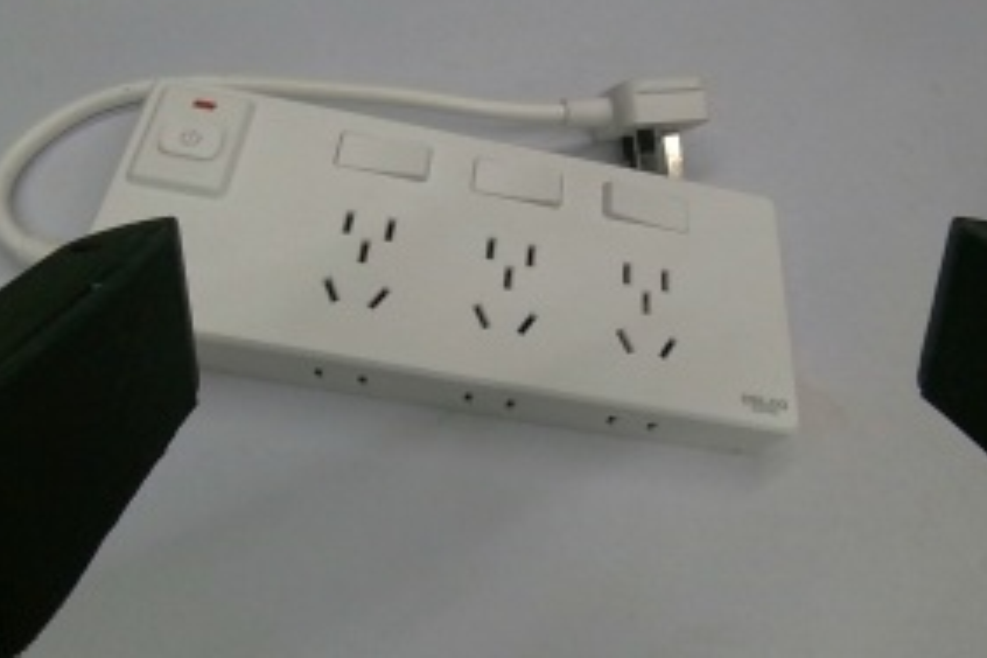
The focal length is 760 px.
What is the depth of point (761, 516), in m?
0.235
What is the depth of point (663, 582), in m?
0.220
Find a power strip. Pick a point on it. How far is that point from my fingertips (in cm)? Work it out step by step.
Where the fingertips would meet: at (572, 288), depth ≈ 11.4 cm
Power strip: at (467, 274), depth ≈ 23.0 cm
Ahead = object depth - fingertip depth = 23.0 - 11.4 = 11.6 cm
Right of the fingertips ≈ -2.2 cm
Down from the fingertips ≈ 0.3 cm
Total distance = sqrt(ahead^2 + right^2 + down^2) = sqrt(11.6^2 + (-2.2)^2 + 0.3^2) = 11.8 cm
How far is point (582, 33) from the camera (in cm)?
32.6
